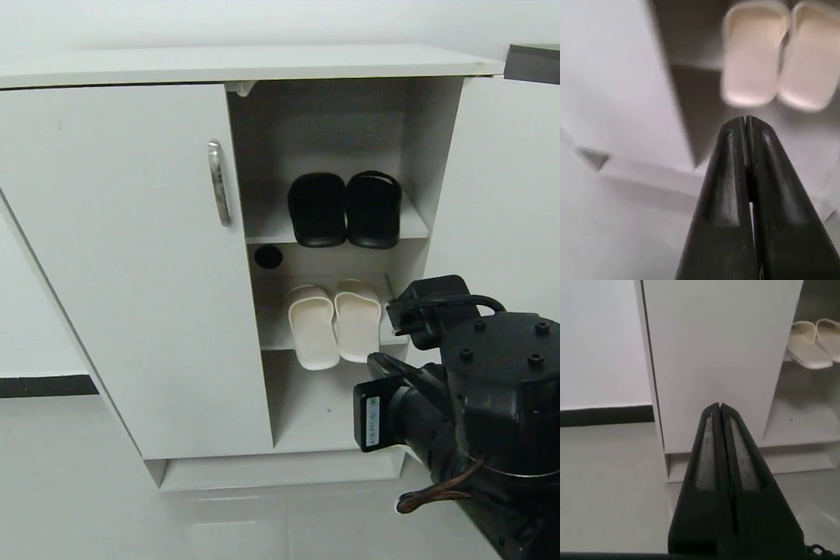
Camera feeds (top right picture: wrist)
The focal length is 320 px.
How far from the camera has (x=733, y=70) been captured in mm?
443

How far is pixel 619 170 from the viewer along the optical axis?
807 millimetres

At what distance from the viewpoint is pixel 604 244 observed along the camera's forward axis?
0.741m

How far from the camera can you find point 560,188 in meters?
0.837

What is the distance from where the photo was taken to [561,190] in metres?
0.834

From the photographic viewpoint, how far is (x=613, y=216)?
2.507 feet

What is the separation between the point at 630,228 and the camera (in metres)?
0.750

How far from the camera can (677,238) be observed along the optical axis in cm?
71.6

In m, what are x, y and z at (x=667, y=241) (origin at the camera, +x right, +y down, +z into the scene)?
(-0.072, 0.227, 0.721)

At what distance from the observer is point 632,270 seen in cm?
70.1
